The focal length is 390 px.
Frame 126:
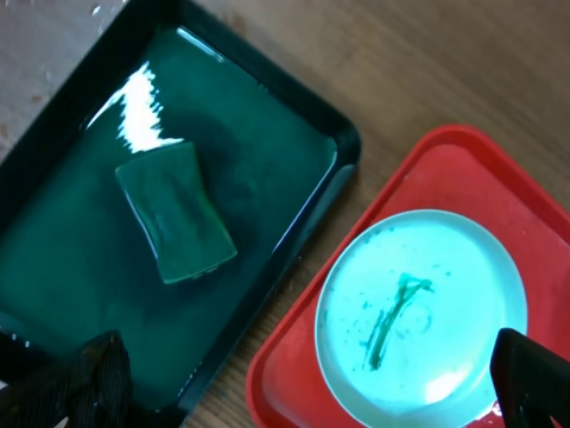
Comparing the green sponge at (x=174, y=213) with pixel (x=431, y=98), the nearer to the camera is the green sponge at (x=174, y=213).
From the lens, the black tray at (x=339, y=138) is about 0.302 metres away.
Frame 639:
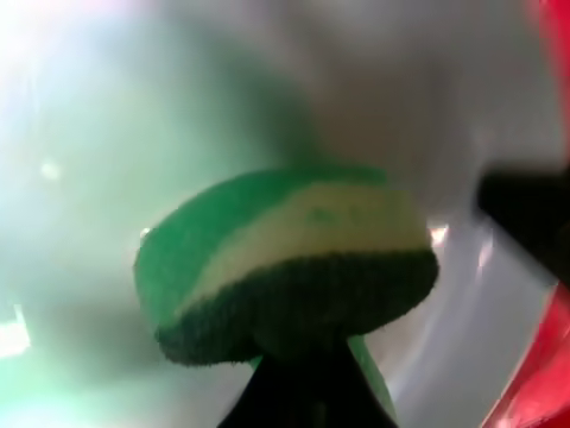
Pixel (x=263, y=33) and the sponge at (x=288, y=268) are 0.044 metres apart.
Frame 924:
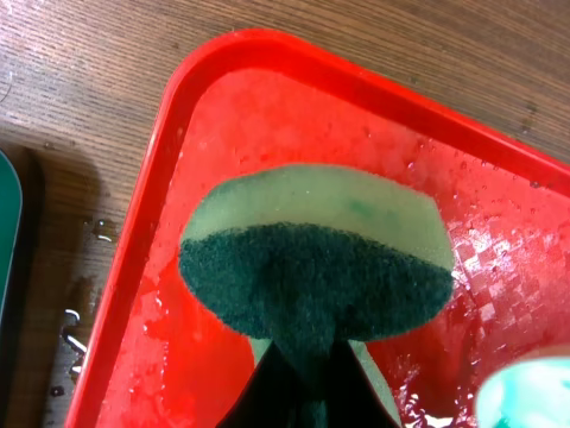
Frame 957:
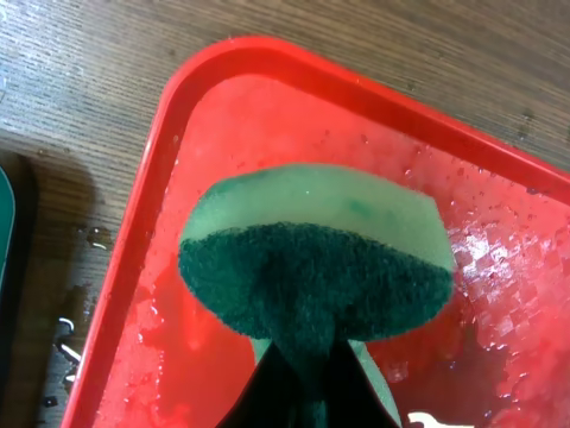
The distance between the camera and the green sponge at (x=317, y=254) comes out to 0.072 metres.
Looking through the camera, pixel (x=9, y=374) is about 0.199 metres away.
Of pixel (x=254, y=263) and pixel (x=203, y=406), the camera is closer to pixel (x=254, y=263).
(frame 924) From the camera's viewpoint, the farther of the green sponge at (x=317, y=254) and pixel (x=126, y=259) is pixel (x=126, y=259).
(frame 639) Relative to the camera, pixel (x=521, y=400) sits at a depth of 0.170 metres.
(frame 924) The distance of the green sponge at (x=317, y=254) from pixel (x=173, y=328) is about 0.161 metres.
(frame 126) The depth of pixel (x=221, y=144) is 0.303 metres.
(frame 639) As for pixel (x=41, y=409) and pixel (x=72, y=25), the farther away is pixel (x=41, y=409).
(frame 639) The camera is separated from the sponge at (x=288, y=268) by 0.071 metres.
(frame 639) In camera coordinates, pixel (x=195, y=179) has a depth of 0.079 metres.
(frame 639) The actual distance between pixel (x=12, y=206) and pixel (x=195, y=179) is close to 0.031 metres.
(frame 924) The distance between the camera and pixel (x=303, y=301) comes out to 0.078 metres.
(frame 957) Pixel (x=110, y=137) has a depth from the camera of 0.190 metres.
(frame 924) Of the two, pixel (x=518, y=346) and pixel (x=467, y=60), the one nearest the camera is pixel (x=467, y=60).
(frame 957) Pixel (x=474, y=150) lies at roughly 0.215 metres from the camera.
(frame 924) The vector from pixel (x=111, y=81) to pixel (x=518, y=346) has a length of 0.302 metres.
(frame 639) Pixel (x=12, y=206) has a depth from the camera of 0.070 metres.
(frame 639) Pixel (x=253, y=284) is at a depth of 0.071 metres.
